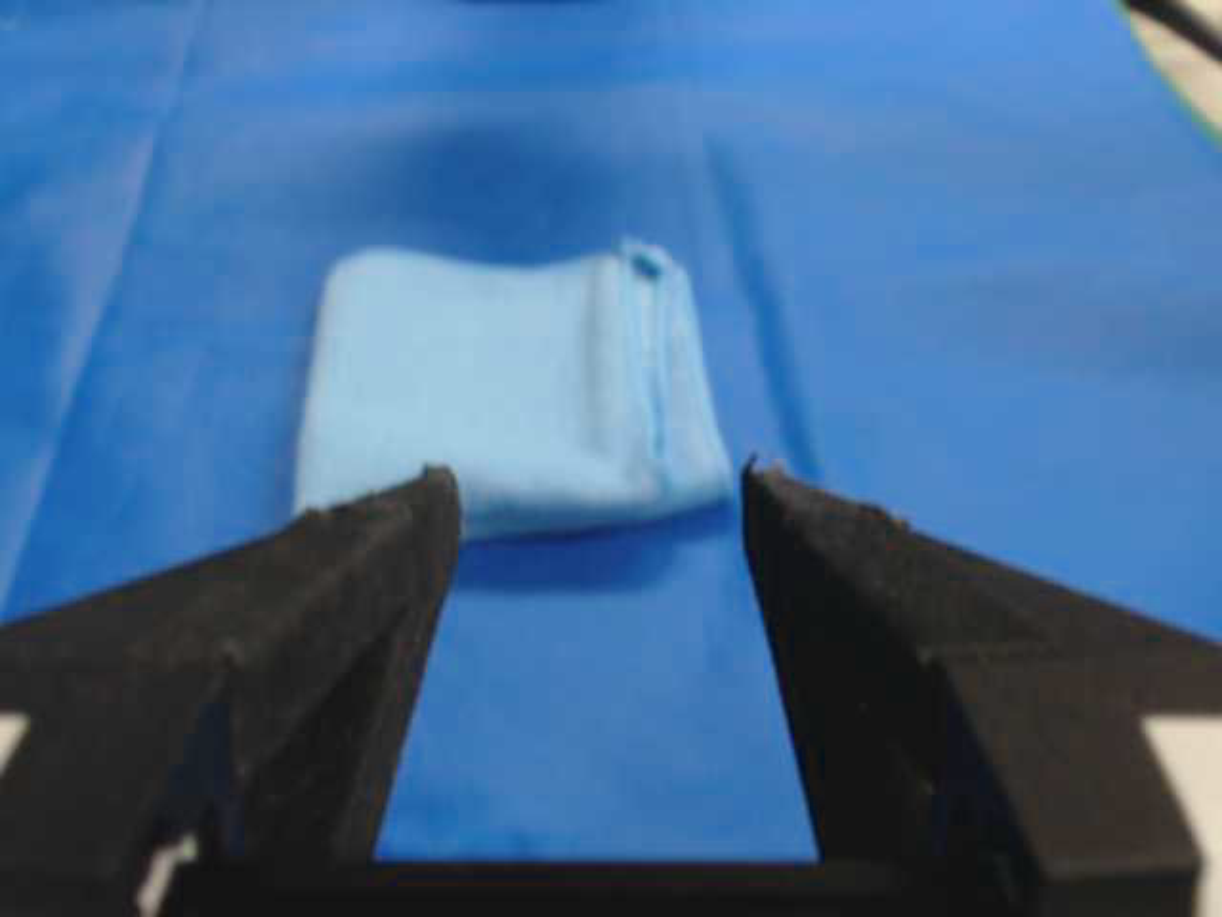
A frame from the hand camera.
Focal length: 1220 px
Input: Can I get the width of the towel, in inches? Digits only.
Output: 6.1
